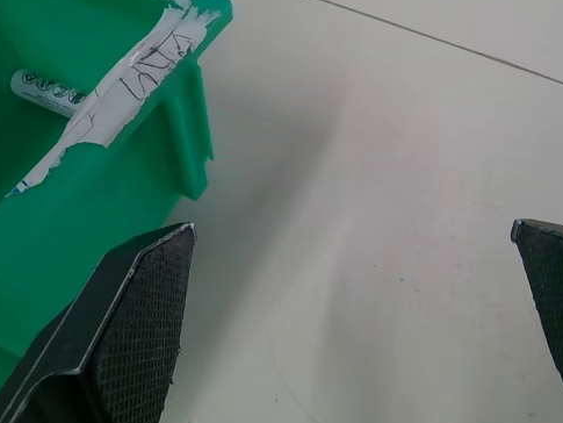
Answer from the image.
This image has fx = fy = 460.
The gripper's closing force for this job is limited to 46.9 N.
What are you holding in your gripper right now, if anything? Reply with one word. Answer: Nothing
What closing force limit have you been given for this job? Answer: 46.9 N
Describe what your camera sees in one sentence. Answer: Two black textured gripper fingers are open above a pale surface, with a green plastic bin at the upper left that has a torn, handwritten label on its rim and a small whitish cylinder inside.
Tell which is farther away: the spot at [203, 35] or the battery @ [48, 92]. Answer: battery @ [48, 92]
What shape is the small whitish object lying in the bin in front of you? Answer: It is a cylinder.
